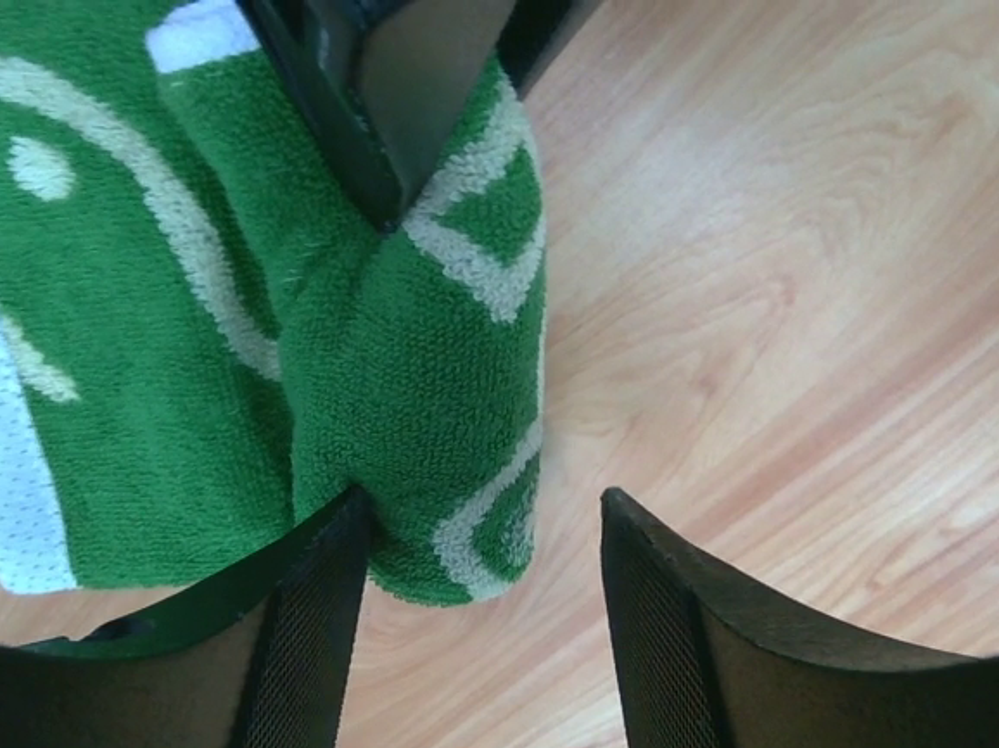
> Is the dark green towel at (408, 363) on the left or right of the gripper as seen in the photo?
Left
